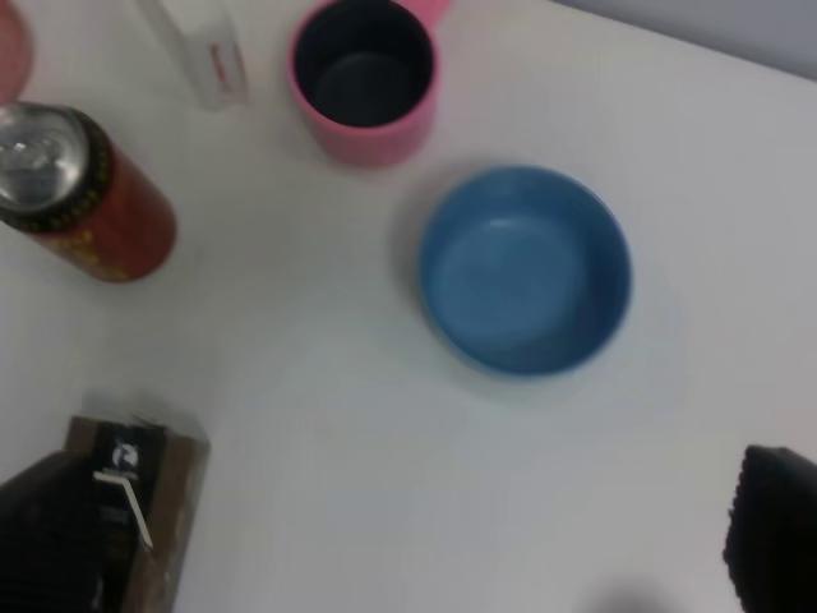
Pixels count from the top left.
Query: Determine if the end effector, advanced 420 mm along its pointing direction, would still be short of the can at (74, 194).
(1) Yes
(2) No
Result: (2)
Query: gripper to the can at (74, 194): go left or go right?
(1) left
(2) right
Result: (1)
